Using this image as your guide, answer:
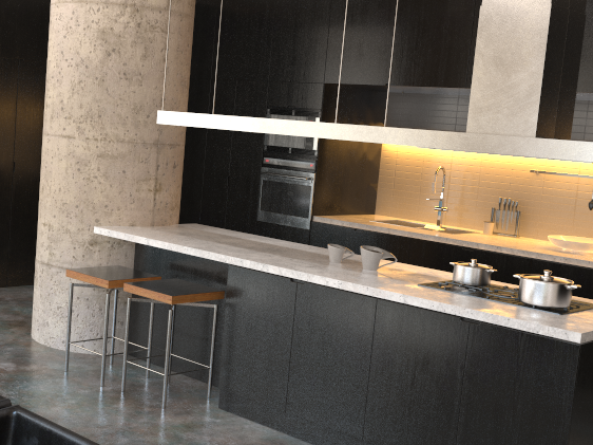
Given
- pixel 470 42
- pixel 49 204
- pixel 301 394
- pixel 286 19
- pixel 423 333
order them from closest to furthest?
pixel 423 333
pixel 301 394
pixel 49 204
pixel 470 42
pixel 286 19

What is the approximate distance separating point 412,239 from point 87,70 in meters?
3.15

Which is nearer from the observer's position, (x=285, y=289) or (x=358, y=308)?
(x=358, y=308)

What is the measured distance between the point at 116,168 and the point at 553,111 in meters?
3.11

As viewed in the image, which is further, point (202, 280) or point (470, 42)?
point (470, 42)

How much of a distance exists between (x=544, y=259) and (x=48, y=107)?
12.9ft

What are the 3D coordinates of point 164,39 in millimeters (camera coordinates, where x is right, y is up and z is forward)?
(-945, 1303, 6636)

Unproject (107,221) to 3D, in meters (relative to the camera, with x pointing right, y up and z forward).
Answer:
(-1.35, 0.01, 6.61)

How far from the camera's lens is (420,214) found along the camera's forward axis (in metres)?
9.20

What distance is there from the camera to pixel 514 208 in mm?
8581

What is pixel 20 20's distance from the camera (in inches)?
338

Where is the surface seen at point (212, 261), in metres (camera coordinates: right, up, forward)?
(-0.56, -0.26, 6.20)

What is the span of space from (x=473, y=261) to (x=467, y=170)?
366cm

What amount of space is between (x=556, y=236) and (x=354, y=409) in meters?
3.55

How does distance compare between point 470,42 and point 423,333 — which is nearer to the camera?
point 423,333

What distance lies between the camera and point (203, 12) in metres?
9.62

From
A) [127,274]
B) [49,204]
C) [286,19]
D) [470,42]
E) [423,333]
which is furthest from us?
[286,19]

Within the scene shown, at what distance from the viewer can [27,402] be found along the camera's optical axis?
17.9ft

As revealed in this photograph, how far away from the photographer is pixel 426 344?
4.77 metres

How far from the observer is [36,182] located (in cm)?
895

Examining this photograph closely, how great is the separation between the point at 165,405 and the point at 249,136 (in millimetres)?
4124

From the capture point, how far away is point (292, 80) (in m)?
8.89

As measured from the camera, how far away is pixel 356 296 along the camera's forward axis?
16.5ft
